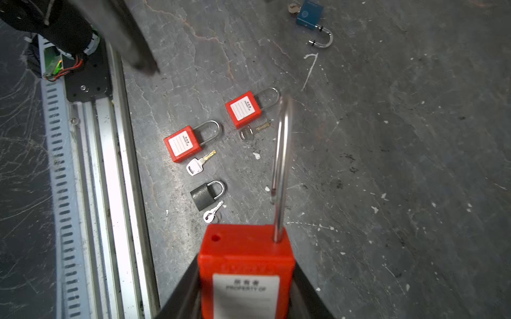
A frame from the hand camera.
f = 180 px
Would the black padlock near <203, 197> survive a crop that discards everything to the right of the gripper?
Yes
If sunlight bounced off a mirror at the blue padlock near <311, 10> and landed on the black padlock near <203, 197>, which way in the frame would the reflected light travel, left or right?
Left
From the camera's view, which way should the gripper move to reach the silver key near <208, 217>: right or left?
Left
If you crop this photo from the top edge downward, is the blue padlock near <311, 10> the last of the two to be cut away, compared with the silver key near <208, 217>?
No
